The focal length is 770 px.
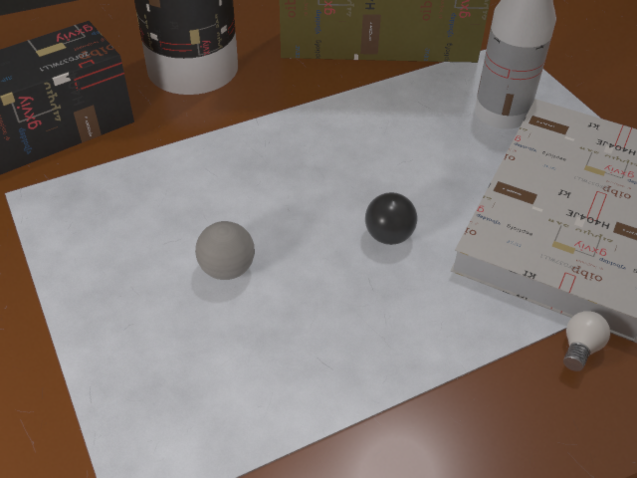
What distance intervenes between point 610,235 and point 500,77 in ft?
0.559

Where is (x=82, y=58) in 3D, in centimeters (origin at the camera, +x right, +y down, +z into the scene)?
(-19.5, -14.9, 63.1)

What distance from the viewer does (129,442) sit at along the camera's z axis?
0.477 meters

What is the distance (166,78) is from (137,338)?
0.282 meters

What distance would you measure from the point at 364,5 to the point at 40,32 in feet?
1.103

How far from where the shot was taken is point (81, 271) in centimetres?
56.9

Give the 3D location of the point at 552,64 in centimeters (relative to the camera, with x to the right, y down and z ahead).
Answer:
(23.2, -17.3, 75.8)

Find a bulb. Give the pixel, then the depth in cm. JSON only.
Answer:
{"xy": [584, 338], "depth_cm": 50.9}

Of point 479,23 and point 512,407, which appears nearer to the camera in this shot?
point 512,407

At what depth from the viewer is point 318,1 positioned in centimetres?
70.7

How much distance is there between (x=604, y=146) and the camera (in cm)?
63.4

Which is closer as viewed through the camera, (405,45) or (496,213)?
(496,213)

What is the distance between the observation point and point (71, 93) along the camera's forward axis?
24.82 inches

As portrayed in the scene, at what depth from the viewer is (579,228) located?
1.874ft

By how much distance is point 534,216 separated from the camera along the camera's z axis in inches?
22.79

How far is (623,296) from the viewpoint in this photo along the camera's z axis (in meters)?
0.528

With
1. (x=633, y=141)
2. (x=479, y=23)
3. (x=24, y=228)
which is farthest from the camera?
(x=479, y=23)

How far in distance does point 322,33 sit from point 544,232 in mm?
301
